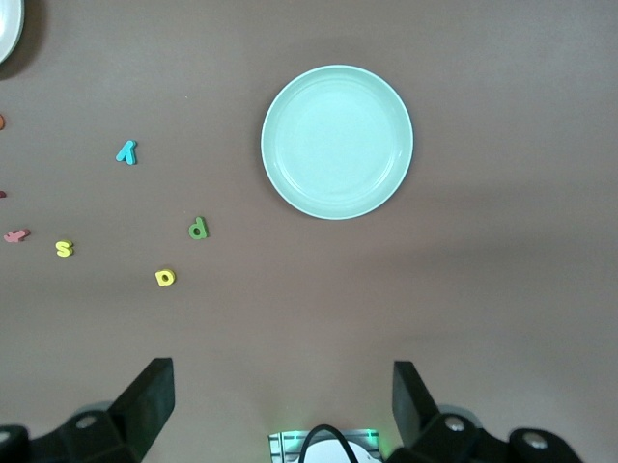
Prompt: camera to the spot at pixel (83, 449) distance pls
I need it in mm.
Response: 95 mm

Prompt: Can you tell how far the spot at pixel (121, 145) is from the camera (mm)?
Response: 515 mm

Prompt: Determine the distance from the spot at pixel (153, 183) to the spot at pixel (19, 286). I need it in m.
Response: 0.286 m

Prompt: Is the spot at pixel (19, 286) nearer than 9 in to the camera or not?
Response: no

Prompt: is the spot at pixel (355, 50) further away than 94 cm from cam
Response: no

